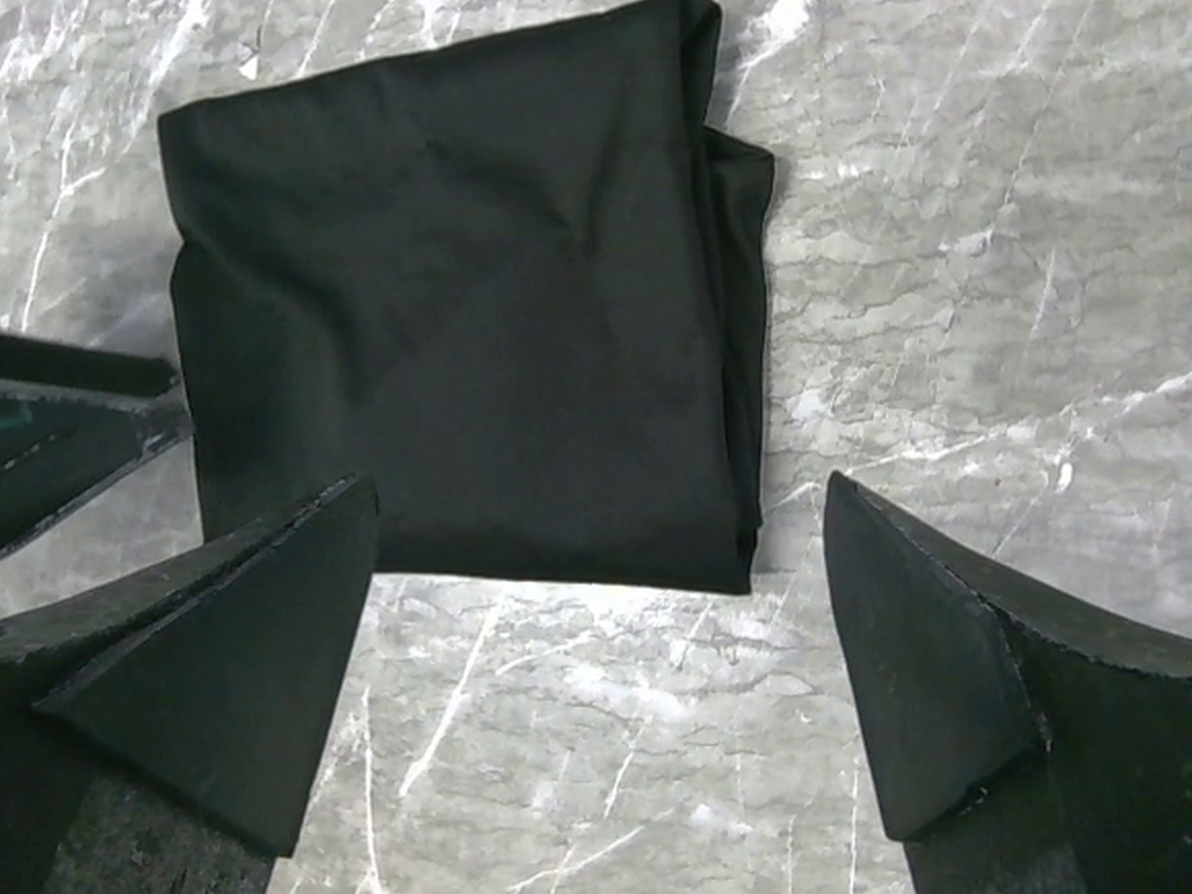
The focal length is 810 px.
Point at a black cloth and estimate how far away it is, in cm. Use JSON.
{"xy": [469, 278], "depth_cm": 29.2}
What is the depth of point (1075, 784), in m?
0.065
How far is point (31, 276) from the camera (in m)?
0.397
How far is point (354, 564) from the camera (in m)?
0.137
